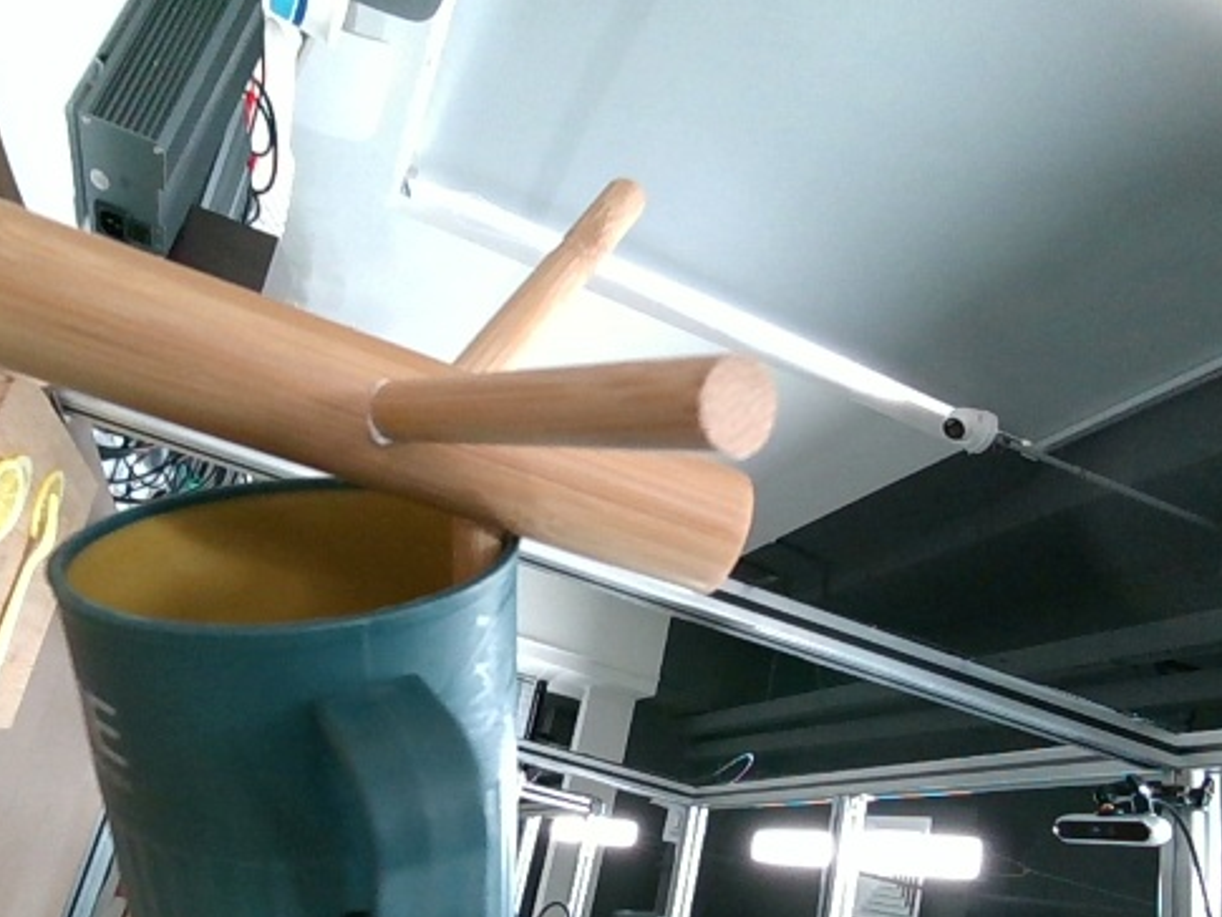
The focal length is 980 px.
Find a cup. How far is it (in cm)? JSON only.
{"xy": [291, 648], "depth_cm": 14.2}
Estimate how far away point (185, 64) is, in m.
0.674
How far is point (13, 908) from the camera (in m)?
1.272
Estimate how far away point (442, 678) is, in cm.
15.5
